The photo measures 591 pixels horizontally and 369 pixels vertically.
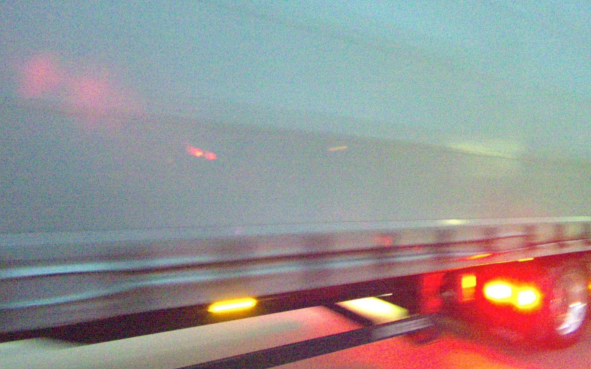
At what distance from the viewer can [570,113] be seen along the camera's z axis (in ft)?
11.9

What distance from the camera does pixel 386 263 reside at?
248 cm

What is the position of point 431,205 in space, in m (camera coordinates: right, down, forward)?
(1.01, 0.15, 2.73)

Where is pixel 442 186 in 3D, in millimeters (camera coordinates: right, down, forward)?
(1134, 14, 2828)

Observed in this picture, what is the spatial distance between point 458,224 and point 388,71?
1.24 meters

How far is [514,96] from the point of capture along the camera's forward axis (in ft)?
10.5

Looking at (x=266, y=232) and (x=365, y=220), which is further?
(x=365, y=220)

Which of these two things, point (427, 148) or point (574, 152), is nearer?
point (427, 148)

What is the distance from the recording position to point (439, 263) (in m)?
2.77

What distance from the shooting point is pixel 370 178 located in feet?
8.00

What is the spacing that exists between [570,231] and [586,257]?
115cm

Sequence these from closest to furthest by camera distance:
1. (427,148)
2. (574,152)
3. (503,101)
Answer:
1. (427,148)
2. (503,101)
3. (574,152)

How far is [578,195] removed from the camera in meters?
3.71

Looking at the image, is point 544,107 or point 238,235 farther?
point 544,107

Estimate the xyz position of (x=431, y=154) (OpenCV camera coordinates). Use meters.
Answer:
(0.99, -0.21, 2.70)

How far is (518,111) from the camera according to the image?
10.6ft

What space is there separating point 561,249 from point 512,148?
1269mm

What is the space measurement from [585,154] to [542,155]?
93 centimetres

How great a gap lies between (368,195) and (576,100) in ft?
9.22

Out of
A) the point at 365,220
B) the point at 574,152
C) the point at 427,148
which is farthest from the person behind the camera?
the point at 574,152

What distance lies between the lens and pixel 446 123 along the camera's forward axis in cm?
278

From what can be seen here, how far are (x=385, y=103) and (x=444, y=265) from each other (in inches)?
47.7

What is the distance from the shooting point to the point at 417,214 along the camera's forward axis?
2.62 metres
